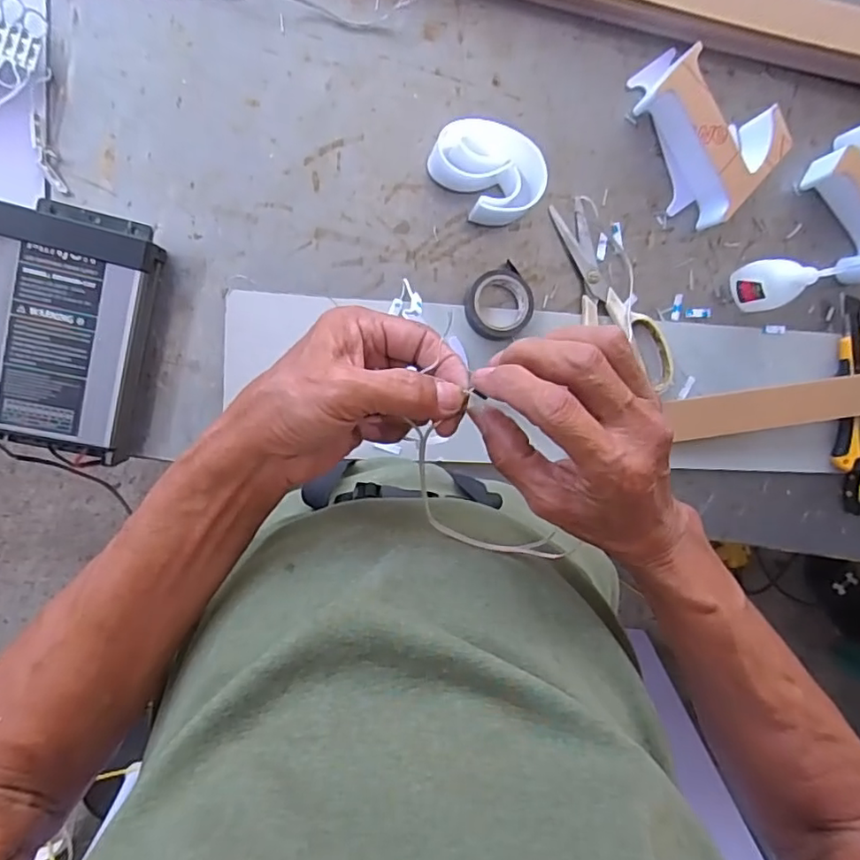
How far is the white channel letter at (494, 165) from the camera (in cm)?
48.0
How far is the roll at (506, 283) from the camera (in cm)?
50.4
